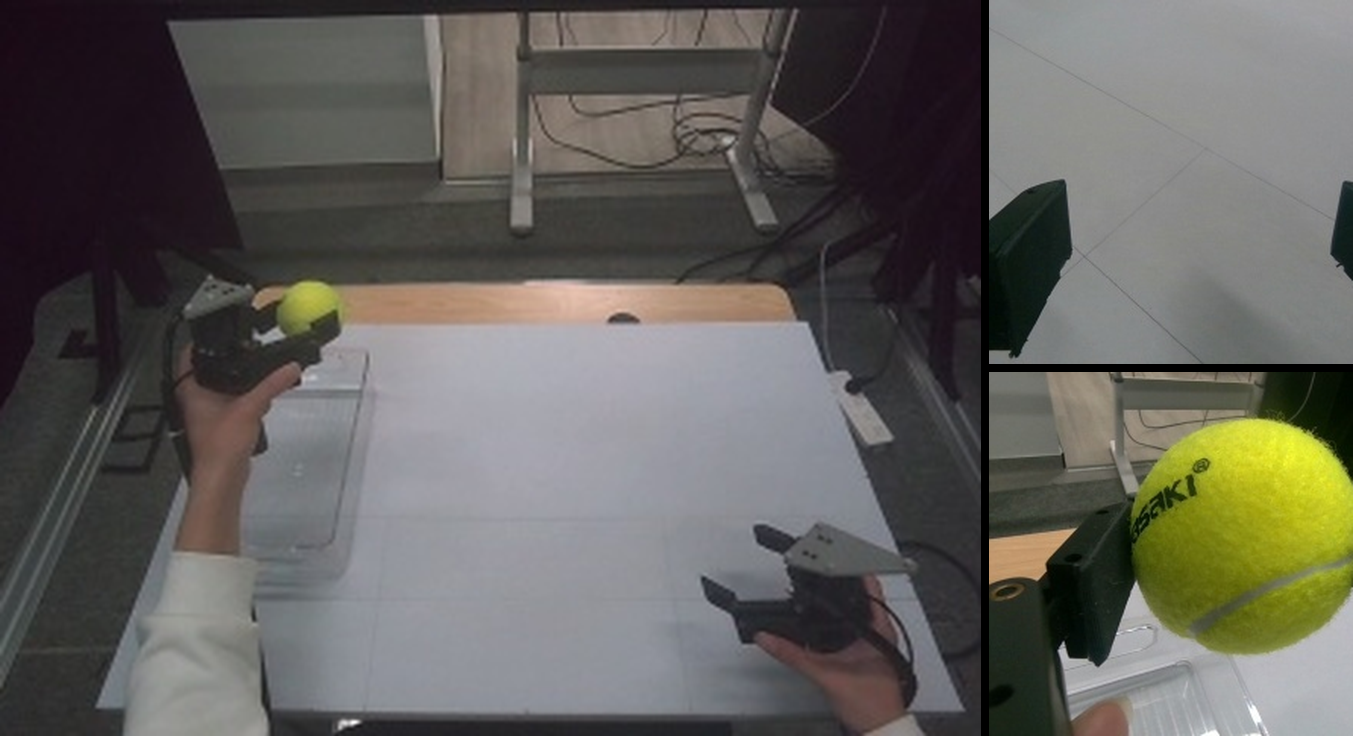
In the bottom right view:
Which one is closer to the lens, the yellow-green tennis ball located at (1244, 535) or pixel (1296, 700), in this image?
the yellow-green tennis ball located at (1244, 535)
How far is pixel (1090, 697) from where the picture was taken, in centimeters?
~25.5 cm
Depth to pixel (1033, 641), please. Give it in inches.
~2.5 in
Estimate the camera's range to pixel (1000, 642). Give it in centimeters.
~6.3 cm
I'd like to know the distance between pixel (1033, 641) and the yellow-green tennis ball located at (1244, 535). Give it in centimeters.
~4.3 cm
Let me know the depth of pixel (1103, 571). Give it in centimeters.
~8.2 cm
